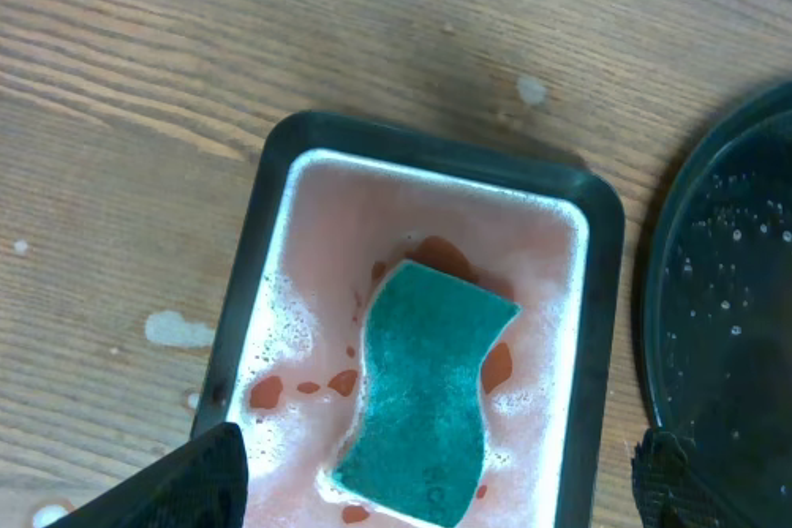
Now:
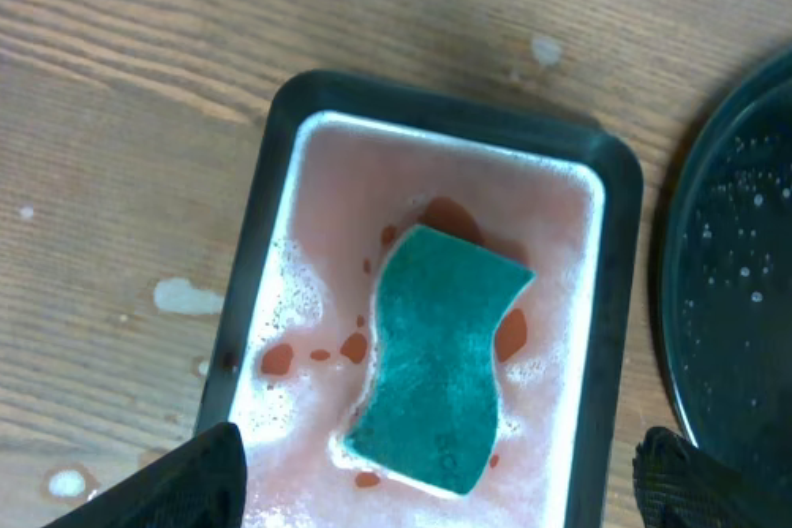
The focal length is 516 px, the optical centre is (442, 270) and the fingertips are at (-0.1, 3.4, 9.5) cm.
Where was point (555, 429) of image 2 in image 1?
[542, 461]
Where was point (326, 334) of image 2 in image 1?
[315, 367]
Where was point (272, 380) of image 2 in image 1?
[261, 413]
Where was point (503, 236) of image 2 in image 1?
[490, 271]
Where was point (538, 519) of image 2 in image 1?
out of view
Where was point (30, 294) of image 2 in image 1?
[21, 327]
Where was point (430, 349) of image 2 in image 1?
[418, 383]
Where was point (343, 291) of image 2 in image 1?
[333, 324]
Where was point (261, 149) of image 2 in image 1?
[254, 186]
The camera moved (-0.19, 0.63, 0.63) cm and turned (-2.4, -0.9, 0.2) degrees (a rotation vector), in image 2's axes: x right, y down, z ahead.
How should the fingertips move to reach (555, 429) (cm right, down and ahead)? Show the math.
Same point in image 1: (542, 461)
Lens distortion: small
With the camera's turn undone = (542, 461) rotated by (2.4, 0.9, -0.2) degrees = (550, 437)
Disparity in y = 437 - 429 = 8 px, too small to triangulate
Estimated depth ~ 26.6 cm
Right of the camera = (x - centre x) * depth / focal length = (555 - 442) * 26.6 / 516 = 5.8 cm
Down from the camera = (y - centre y) * depth / focal length = (429 - 270) * 26.6 / 516 = 8.2 cm
From the fingertips = (right, down, depth) - fingertips = (5.8, 8.2, 26.6) - (-0.1, 3.4, 9.5) = (5.9, 4.8, 17.1) cm
Between the fingers? no
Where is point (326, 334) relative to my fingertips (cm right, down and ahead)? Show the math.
Same point in image 1: (315, 367)
Lens distortion: small
With the camera's turn undone = (315, 367) rotated by (2.4, 0.9, -0.2) degrees = (325, 345)
Disparity in y = 345 - 334 = 11 px
Pixels from centre = 345 - 270 = 75 px
Depth = (focal length * move down - pixels from centre * move ahead) / disparity = (516 * 0.63 - 75 * 0.63) / 11 = (325.08 - 47.25) / 11 = 277.83 / 11 = 25.3 cm
Right of the camera = (x - centre x) * depth / focal length = (326 - 442) * 25.3 / 516 = -5.7 cm
Down from the camera = (y - centre y) * depth / focal length = (334 - 270) * 25.3 / 516 = 3.1 cm
From the fingertips = (right, down, depth) - fingertips = (-5.7, 3.1, 25.3) - (-0.1, 3.4, 9.5) = (-5.6, -0.3, 15.8) cm
Between the fingers? no
